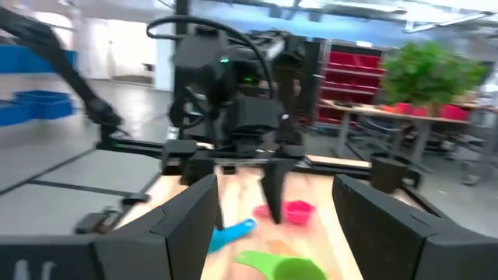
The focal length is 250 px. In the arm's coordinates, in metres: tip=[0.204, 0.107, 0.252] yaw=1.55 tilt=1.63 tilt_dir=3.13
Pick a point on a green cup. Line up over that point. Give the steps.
Green cup: pixel (281, 267)
Spot straight below the gripper: below the image
Error right in the image ≈ 0.055 m
Error up in the image ≈ 0.196 m
Image right, in the arm's axes = (cos(yaw), sin(yaw)) = (cos(1.55), sin(1.55)) = (0.021, 1.000)
Image up, in the arm's axes = (-sin(yaw), cos(yaw)) = (-1.000, 0.021)
Move = error right × image right + error up × image up = 0.055 × (0.021, 1.000) + 0.196 × (-1.000, 0.021) = (-0.195, 0.059) m
New position = tip + move = (0.204, 0.107) + (-0.195, 0.059) = (0.009, 0.166) m
Length of the move = √((-0.195)² + 0.059²) = 0.204 m
Lined up before the move (within 0.02 m)? 0.204 ≥ 0.02, so no
